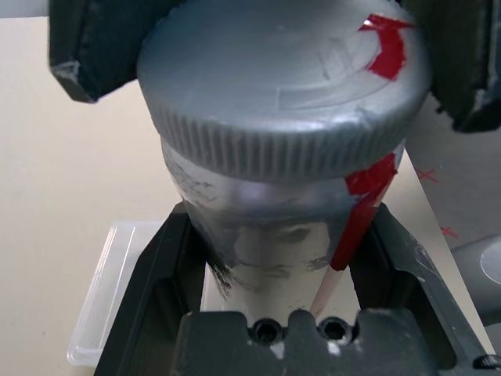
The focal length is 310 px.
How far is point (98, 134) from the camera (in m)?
0.34
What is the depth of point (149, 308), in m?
0.07
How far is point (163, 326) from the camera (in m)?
0.08
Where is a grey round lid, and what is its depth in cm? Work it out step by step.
Location: (263, 89)
Endpoints: (142, 90), (427, 90)
Size in pixels = 427 - 142 = 285 px
Real size: about 5.3 cm
Depth = focal length * real size / size in pixels = 310 * 5.3 / 285 = 5.8 cm
